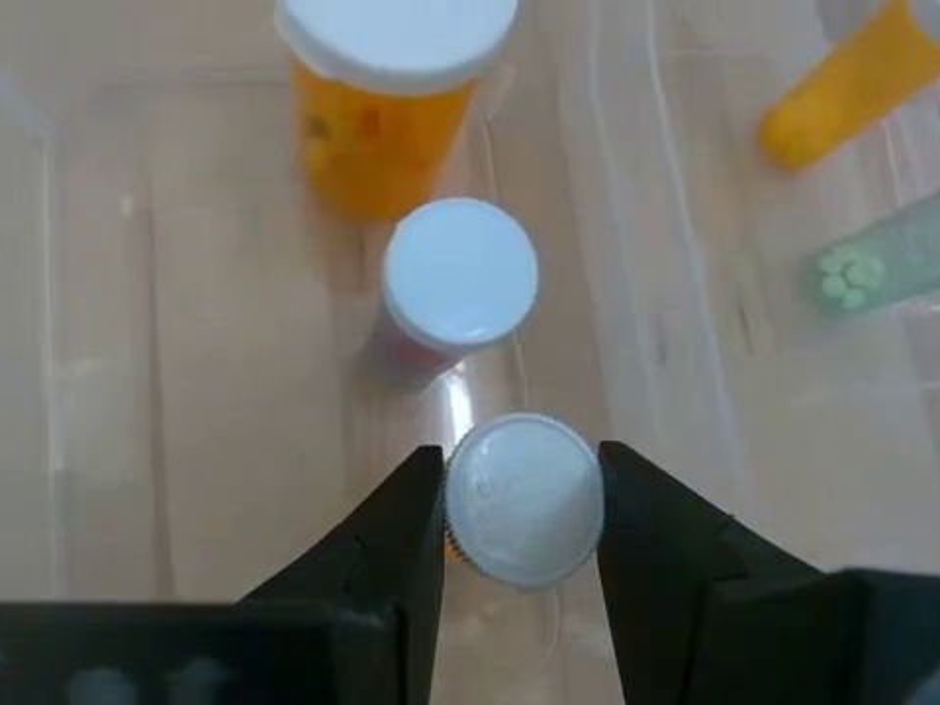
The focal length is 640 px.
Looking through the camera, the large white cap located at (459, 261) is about 10.6 cm away.
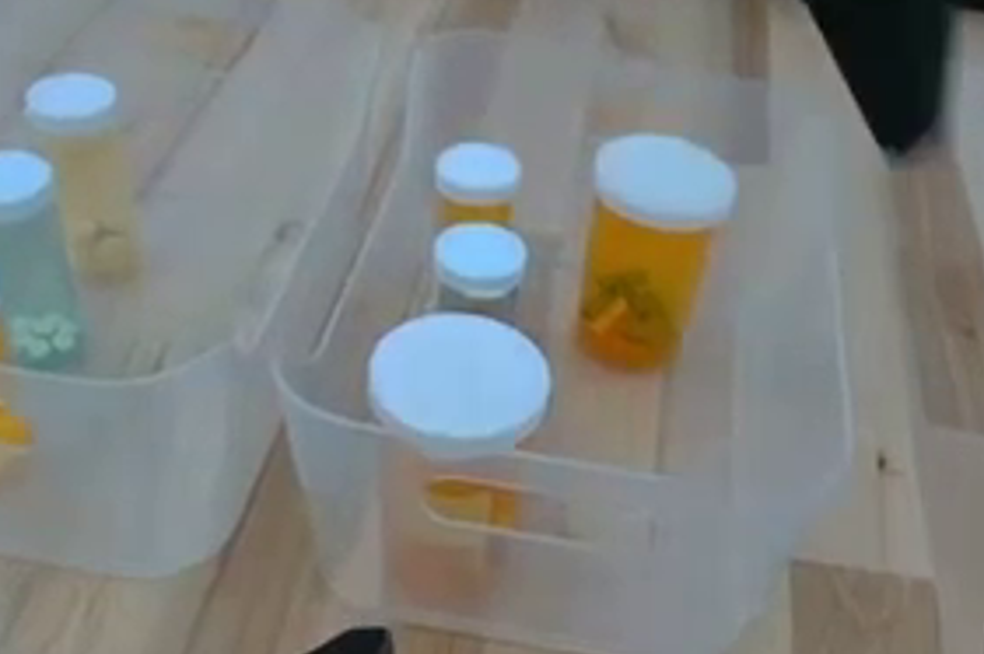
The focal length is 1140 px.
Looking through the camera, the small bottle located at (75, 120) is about 34.3 cm away.
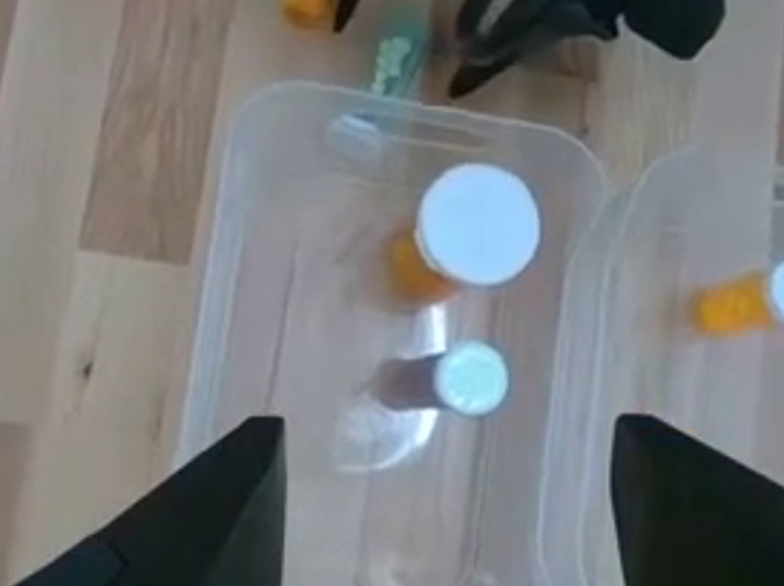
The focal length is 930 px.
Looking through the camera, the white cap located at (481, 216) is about 33.8 cm away.
